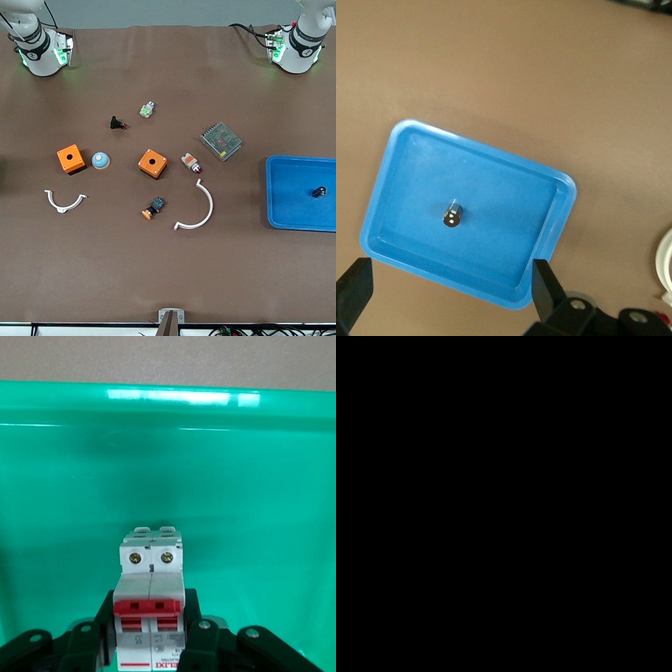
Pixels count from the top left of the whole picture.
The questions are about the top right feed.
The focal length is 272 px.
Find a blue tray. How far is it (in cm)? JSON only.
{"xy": [509, 203], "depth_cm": 49.6}
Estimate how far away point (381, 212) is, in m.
0.503
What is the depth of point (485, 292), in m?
0.492
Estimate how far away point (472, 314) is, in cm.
52.9
